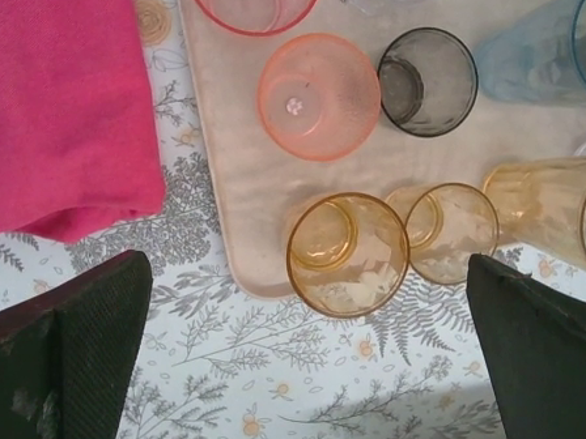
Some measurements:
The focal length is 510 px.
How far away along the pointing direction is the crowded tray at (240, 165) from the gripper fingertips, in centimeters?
about 19.8 cm
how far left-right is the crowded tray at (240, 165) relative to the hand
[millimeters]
53 mm left
